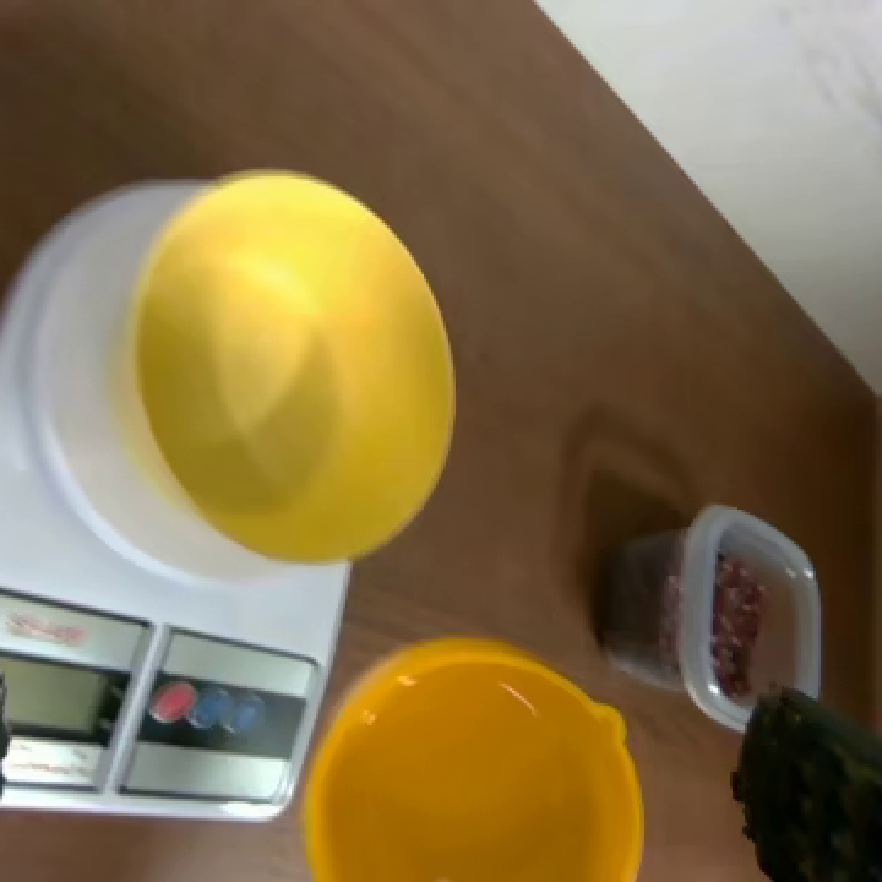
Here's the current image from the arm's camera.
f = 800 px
What is the Euclidean distance from the gripper fingertips to the scale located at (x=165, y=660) in inches? Just the number.
7.6
Hey, is the blue TARE button located at (x=214, y=706) within 3.4 inches of your fingertips right now? Answer yes or no.
No
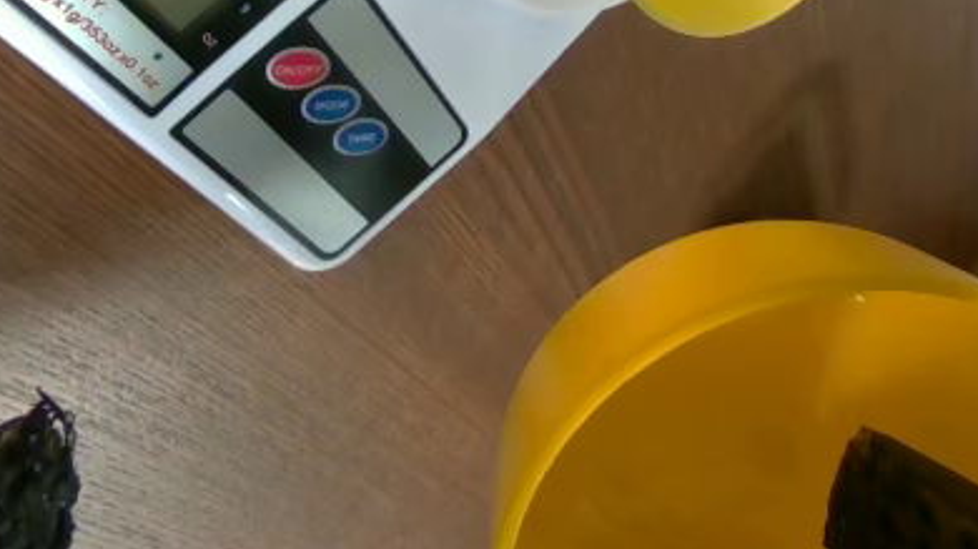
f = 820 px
What is the Euclidean distance from the gripper fingertips to the red button located at (x=299, y=68) in inches? Just the number.
4.8
Hey, is the blue TARE button located at (x=359, y=134) within 2.3 inches of your fingertips right now? Answer yes or no.
No
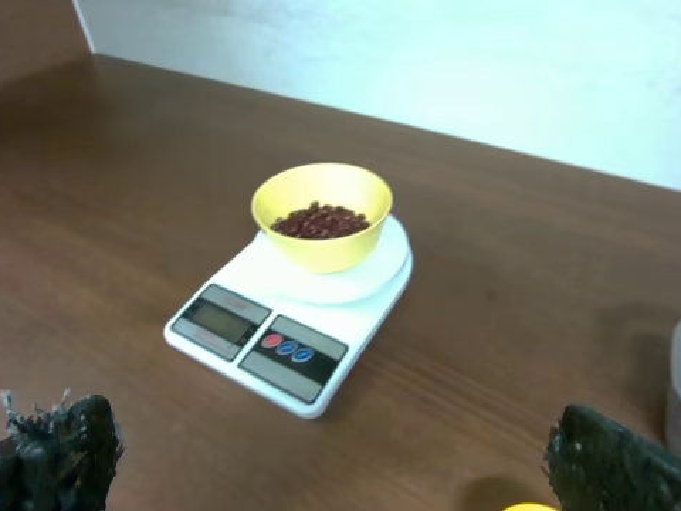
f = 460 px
What is the Euclidean distance from the gripper fingertips to the scale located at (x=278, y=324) in inches? Just the number.
11.1
Hey, is the bowl located at (x=345, y=185) within 30 inches of your fingertips right now? Answer yes or no.
Yes
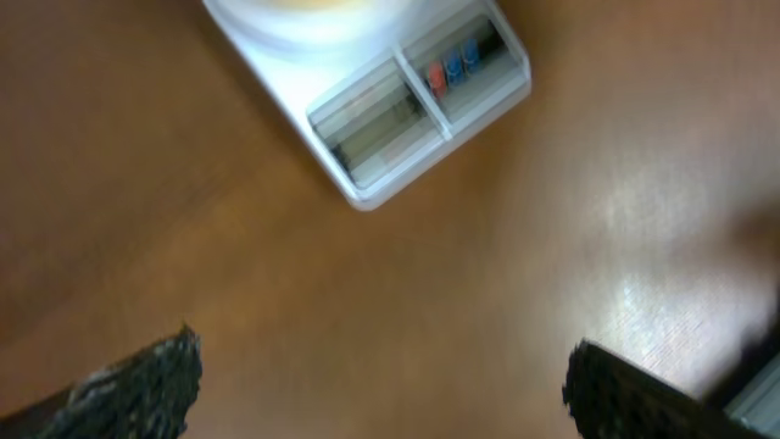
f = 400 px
What is the Euclidean distance from the gripper fingertips to the scale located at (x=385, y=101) in inches? Just the number.
7.2
